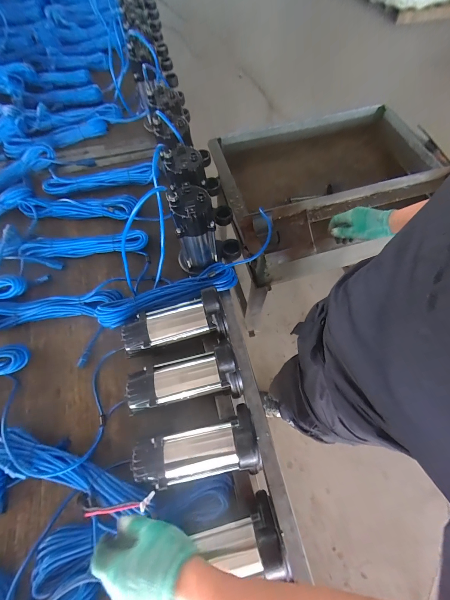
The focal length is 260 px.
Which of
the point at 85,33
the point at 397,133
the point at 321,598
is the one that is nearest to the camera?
the point at 321,598

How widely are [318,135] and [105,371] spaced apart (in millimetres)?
1150

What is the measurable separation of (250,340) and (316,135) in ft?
3.213

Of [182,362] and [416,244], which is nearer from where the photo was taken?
[416,244]

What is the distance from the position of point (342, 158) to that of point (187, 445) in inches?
45.28

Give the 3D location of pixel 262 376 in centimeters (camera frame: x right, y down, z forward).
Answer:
(19.7, 39.5, 134.1)

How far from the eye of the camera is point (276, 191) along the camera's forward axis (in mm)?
1082

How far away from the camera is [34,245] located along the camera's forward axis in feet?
2.345

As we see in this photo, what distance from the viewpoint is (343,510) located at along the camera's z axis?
1.127m

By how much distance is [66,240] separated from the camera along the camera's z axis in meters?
0.732

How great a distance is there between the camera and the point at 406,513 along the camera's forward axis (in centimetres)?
107.7

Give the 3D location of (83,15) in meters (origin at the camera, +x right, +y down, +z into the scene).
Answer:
(-0.715, -1.439, 1.304)

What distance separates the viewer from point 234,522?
443 millimetres

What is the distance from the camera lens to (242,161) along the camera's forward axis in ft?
3.369

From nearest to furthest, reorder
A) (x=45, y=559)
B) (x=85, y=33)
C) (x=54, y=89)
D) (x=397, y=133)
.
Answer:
(x=45, y=559)
(x=397, y=133)
(x=54, y=89)
(x=85, y=33)

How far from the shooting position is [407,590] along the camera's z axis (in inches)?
38.62

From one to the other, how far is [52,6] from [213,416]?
2.135 meters

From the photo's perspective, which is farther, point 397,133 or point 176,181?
point 397,133

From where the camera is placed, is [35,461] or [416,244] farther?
[35,461]

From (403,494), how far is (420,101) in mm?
1555

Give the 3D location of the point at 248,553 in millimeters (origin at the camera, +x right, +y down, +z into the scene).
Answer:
(38, 417, 424)

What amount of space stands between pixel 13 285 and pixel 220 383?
1.937 ft

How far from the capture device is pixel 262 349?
1.405 metres
